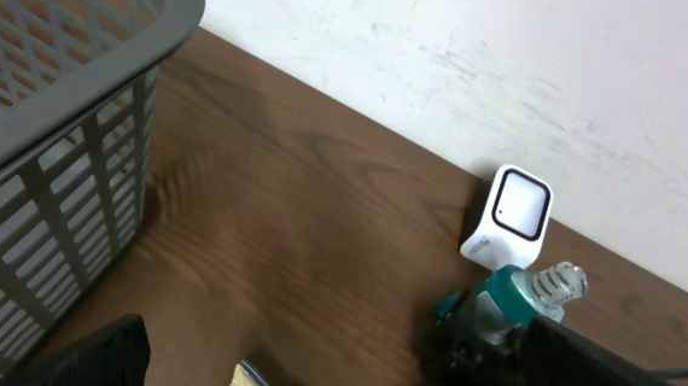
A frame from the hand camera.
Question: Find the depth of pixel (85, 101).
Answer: 0.157 meters

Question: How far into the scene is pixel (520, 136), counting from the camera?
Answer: 0.555 meters

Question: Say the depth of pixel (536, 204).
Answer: 0.518 meters

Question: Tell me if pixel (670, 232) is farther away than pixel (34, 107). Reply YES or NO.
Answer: YES

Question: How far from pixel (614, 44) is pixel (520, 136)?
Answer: 0.155 meters

